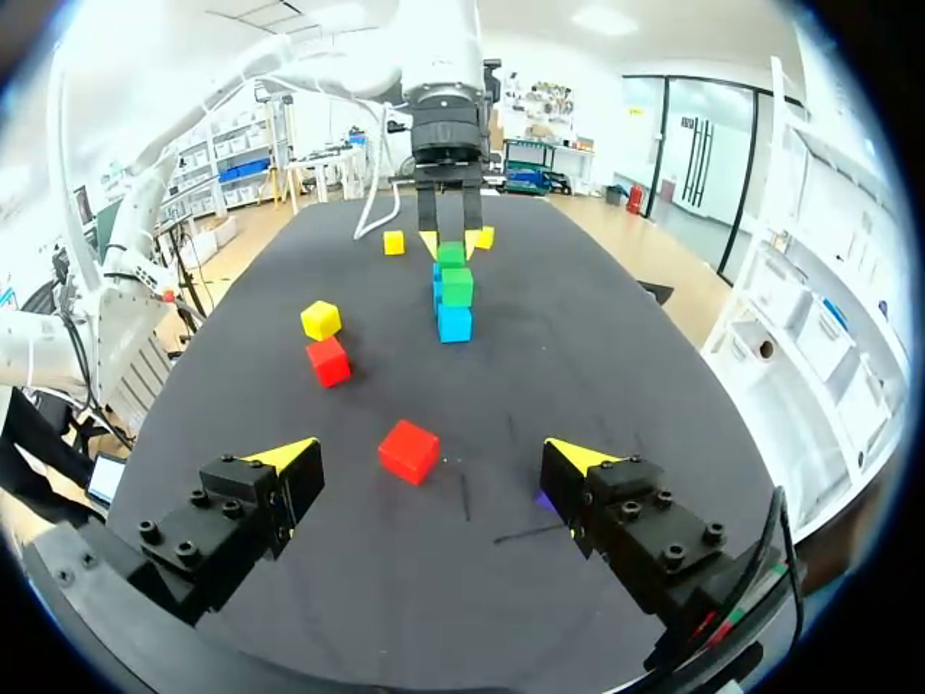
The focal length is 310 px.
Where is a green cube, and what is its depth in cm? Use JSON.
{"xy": [457, 282], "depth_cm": 29.5}
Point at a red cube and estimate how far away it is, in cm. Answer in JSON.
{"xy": [328, 357], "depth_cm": 25.4}
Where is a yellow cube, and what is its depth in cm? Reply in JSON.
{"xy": [323, 317], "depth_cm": 29.9}
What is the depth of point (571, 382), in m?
0.276
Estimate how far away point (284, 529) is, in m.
0.065
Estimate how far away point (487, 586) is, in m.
0.142
